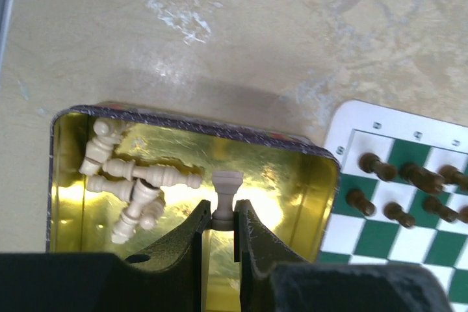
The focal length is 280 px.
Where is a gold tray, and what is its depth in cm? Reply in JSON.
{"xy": [290, 170], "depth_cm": 22.3}
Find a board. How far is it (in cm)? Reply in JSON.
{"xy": [465, 253], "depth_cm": 26.8}
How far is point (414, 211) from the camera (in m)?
0.248
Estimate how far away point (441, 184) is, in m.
0.202
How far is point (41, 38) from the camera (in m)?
0.183
